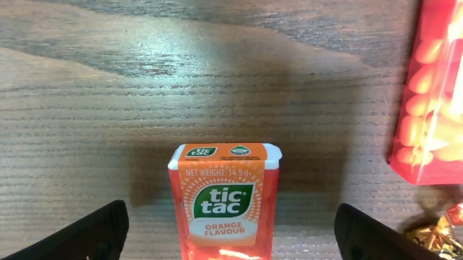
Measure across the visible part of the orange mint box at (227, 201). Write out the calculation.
True size ≈ 3.7 cm
Edges: (174, 201), (275, 201)
Size in pixels = 275 - 174 = 101 px
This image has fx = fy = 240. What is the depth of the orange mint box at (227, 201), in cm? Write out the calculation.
Depth = focal length · true size / size in pixels = 240 · 3.7 / 101 = 8.8 cm
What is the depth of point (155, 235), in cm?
11.0
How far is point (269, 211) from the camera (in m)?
0.086
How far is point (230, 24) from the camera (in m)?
0.078
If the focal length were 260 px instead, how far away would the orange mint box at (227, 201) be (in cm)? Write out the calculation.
Depth = focal length · true size / size in pixels = 260 · 3.7 / 101 = 9.5 cm
